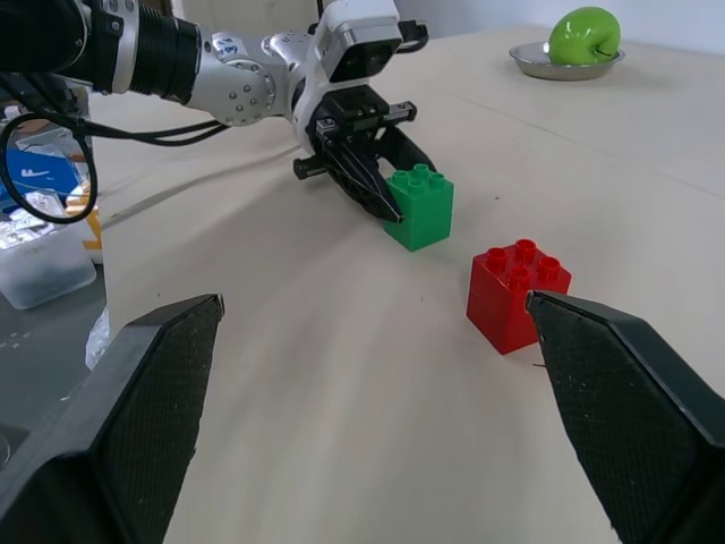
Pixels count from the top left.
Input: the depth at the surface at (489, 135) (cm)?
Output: 42.6 centimeters
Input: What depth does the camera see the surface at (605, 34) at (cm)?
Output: 53.1 centimeters
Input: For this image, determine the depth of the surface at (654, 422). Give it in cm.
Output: 6.3 centimeters
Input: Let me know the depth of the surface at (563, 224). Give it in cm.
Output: 29.1 centimeters
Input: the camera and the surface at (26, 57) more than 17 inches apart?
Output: No
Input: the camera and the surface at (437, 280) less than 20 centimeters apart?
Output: No
